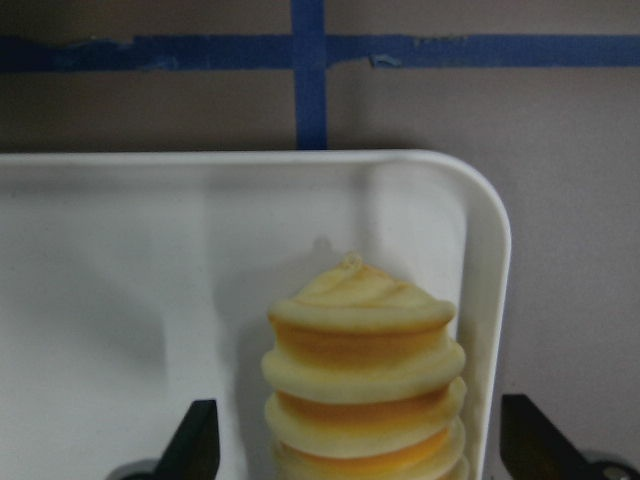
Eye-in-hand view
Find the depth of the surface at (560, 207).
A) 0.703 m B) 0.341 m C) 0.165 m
C
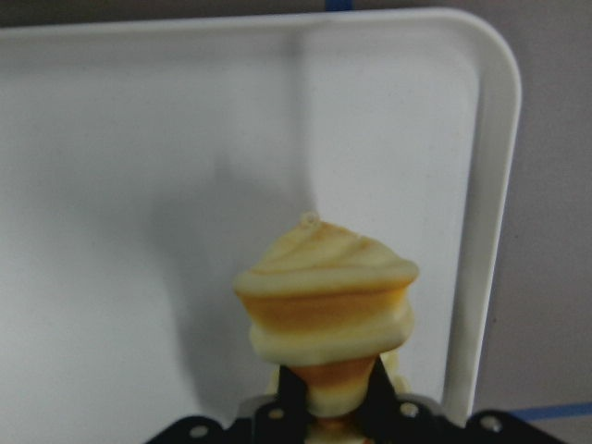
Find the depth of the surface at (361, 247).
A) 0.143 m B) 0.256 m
A
